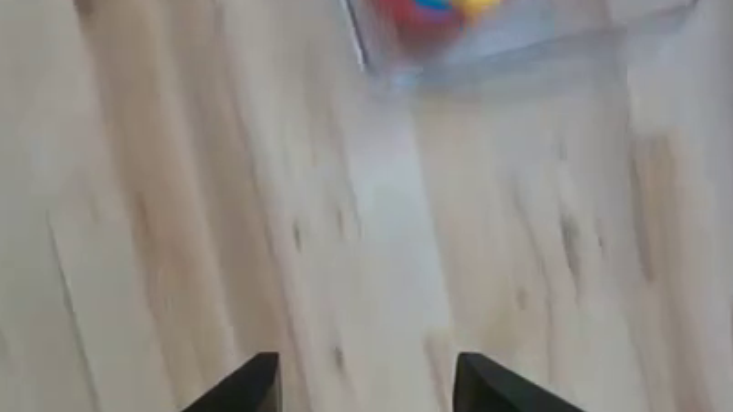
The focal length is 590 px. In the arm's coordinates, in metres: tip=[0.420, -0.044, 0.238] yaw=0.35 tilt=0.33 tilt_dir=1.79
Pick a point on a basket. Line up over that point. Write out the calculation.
Basket: pixel (580, 24)
Going straight down, the gripper lands at: (314, 304)
Error right in the image ~ 0.154 m
Error up in the image ~ 0.163 m
Image right, in the arm's axes = (cos(yaw), sin(yaw)) = (cos(0.35), sin(0.35)) = (0.939, 0.343)
Image up, in the arm's axes = (-sin(yaw), cos(yaw)) = (-0.343, 0.939)
Move = error right * image right + error up * image up = 0.154 * (0.939, 0.343) + 0.163 * (-0.343, 0.939) = (0.089, 0.206) m
Target = tip + move = (0.420, -0.044) + (0.089, 0.206) = (0.509, 0.162) m
Length of the move = sqrt(0.089**2 + 0.206**2) = 0.224 m
Lined up already (within 0.02 m)? 0.224 >= 0.02, so no
